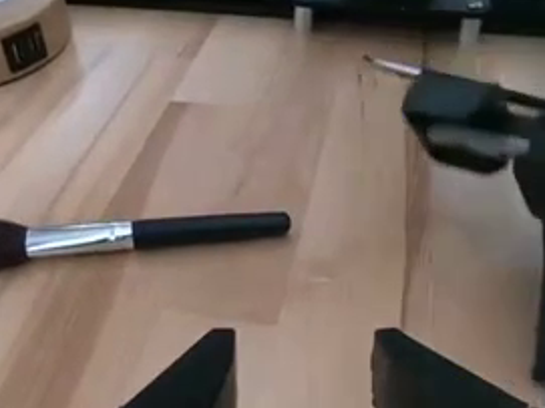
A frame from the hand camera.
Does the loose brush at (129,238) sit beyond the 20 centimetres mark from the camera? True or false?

True

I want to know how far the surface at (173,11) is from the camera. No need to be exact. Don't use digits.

Forty-six centimetres

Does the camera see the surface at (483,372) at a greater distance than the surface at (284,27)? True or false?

False

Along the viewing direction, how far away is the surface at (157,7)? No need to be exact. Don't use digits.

Forty-six centimetres

